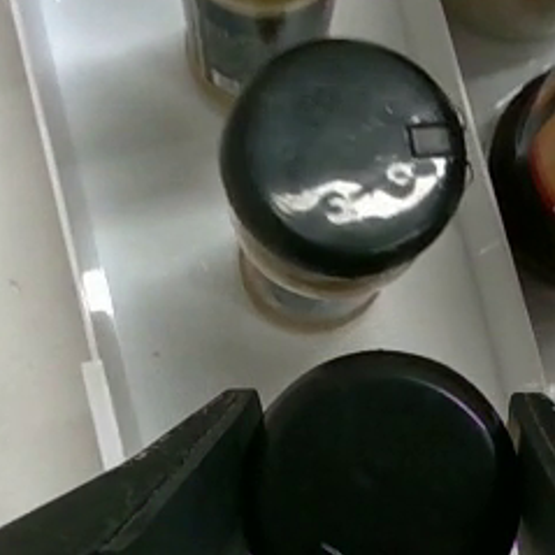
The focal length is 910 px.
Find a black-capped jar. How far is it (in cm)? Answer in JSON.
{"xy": [379, 521], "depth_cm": 12.5}
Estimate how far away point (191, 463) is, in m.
0.108
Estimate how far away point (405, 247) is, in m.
0.150
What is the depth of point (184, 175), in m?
0.250
